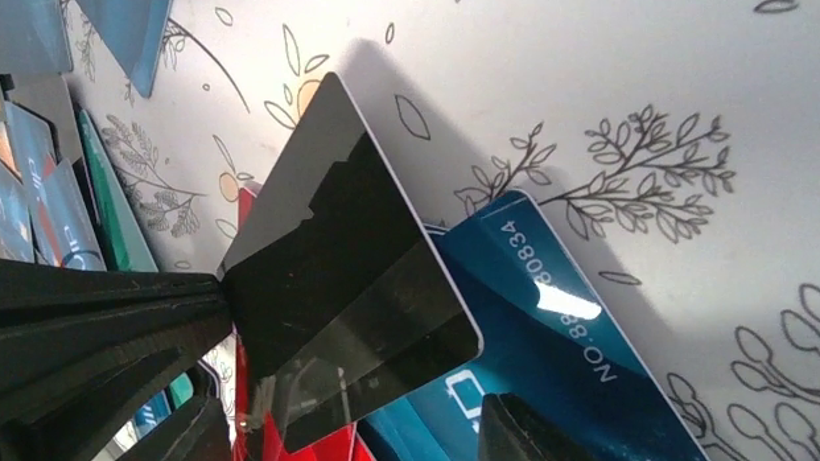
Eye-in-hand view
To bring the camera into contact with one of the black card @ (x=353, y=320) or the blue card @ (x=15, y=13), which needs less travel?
the black card
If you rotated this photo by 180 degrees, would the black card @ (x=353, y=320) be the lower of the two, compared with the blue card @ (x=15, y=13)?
no
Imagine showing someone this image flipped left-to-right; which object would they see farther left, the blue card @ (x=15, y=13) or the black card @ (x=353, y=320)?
the black card
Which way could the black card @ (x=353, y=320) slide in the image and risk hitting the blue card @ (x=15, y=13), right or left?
left
